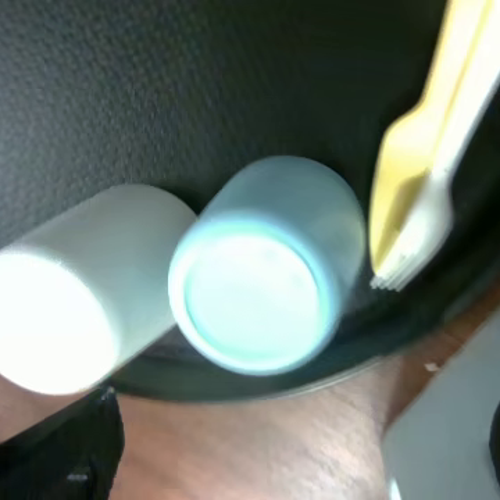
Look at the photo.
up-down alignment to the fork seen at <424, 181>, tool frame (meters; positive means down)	-0.015
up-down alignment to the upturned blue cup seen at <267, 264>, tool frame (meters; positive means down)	-0.009
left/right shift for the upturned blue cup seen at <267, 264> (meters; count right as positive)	-0.012
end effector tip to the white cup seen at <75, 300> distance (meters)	0.096
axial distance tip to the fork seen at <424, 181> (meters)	0.124
